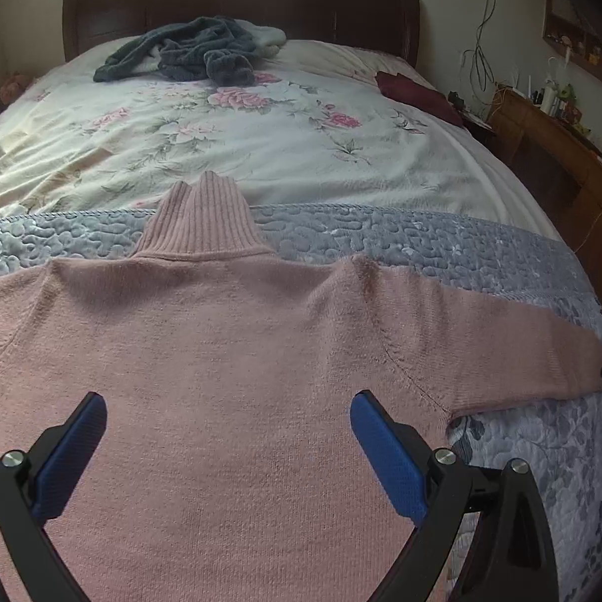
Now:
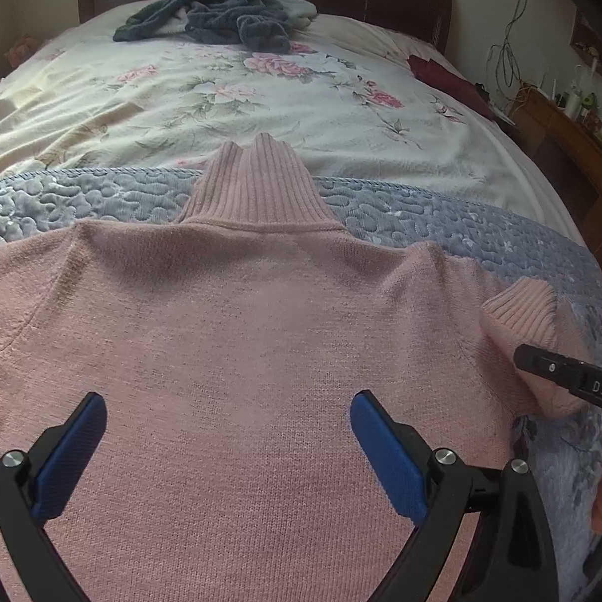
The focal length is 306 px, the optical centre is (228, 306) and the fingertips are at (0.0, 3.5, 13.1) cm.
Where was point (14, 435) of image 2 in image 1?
out of view
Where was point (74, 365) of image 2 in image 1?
[45, 374]
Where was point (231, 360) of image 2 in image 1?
[165, 369]
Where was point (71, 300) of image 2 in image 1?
[44, 323]
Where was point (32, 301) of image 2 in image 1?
[15, 325]
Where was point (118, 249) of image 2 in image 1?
[81, 282]
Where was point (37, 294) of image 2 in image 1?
[19, 318]
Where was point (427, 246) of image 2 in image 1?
[352, 259]
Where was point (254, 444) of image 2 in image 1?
[178, 437]
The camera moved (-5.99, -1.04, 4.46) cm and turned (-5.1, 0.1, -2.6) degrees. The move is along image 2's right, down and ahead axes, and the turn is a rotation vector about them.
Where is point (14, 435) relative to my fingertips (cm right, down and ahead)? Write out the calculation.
Match in image 1: out of view, so can't triangulate
Estimated depth ≈ 16.7 cm
Right of the camera ≈ -15.5 cm
Down from the camera ≈ 9.4 cm
From the fingertips = (right, down, depth) - fingertips = (-15.5, 9.4, 16.7) - (0.0, 3.5, 13.1) = (-15.5, 5.9, 3.6) cm
Between the fingers? no
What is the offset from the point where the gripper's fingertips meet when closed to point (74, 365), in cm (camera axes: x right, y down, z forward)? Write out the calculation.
Match in image 1: (45, 374)
Lens distortion: too large to triangulate
Estimated depth ≈ 20.5 cm
Right of the camera ≈ -11.4 cm
Down from the camera ≈ 4.4 cm
From the fingertips = (right, down, depth) - fingertips = (-11.4, 4.4, 20.5) - (0.0, 3.5, 13.1) = (-11.4, 0.9, 7.4) cm
Between the fingers? no
